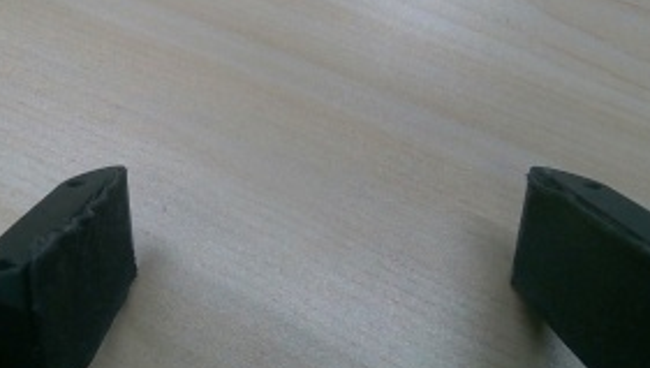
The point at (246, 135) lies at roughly 0.121 m from the camera.
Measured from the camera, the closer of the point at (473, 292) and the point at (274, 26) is the point at (473, 292).
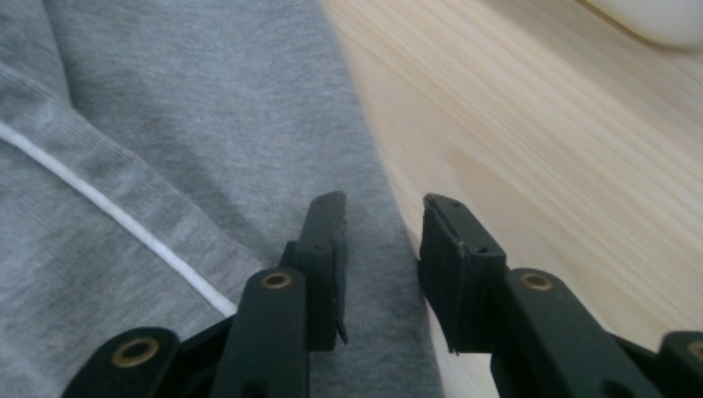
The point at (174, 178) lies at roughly 0.101 m from the camera.
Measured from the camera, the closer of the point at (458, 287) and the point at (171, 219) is the point at (458, 287).
